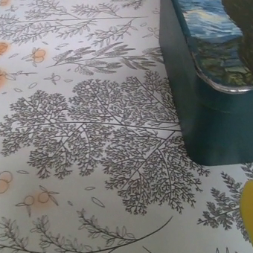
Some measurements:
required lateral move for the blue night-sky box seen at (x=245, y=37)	Right.
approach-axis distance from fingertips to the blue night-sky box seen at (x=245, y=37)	60 millimetres.
